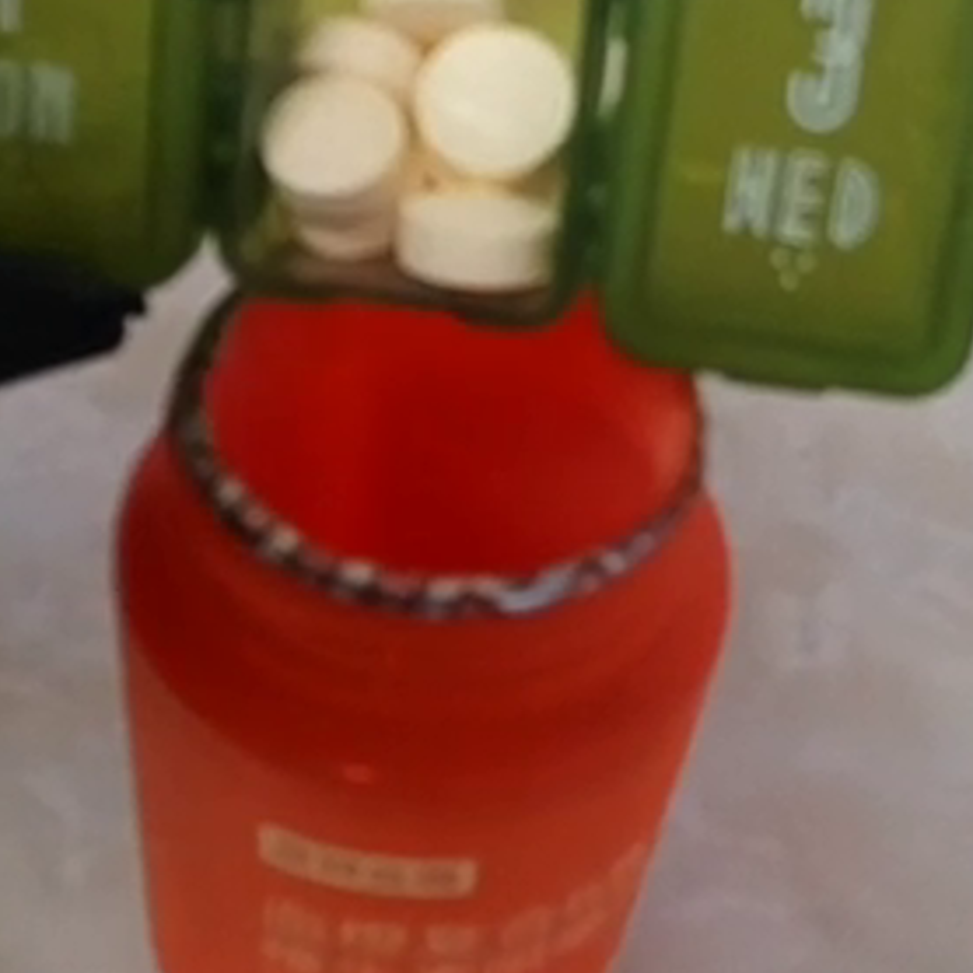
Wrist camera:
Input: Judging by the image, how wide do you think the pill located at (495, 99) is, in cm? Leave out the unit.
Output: 1.2
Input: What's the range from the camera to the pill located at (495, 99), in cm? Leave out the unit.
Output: 12.8
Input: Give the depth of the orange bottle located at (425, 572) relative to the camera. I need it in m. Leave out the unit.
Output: 0.136
